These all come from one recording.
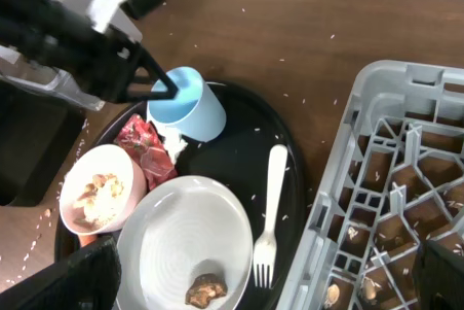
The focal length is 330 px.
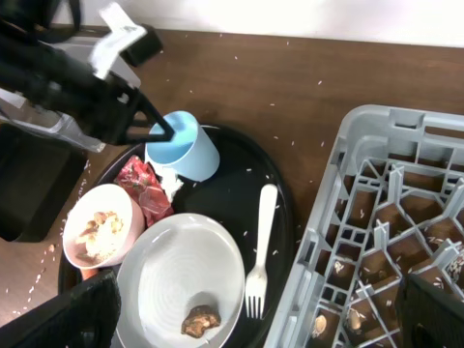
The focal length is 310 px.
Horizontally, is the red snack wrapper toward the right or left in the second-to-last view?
left

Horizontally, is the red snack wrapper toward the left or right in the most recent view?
left

